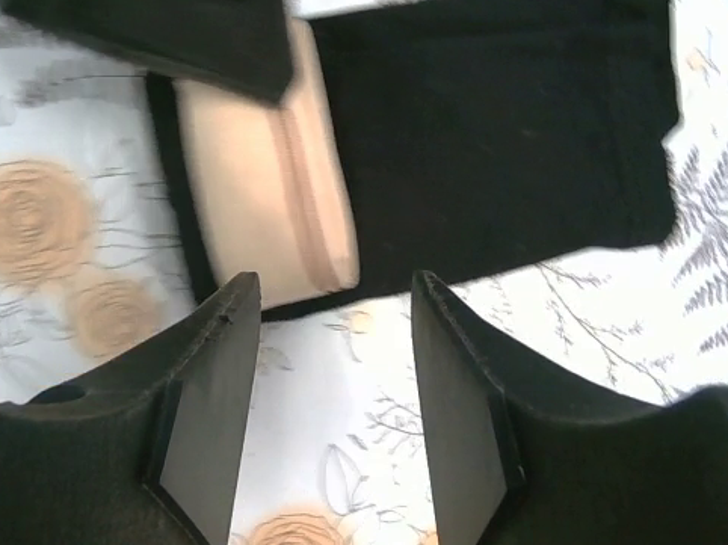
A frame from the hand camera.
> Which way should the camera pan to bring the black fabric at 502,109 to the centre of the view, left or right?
Right
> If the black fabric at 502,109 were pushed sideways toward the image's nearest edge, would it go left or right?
Right
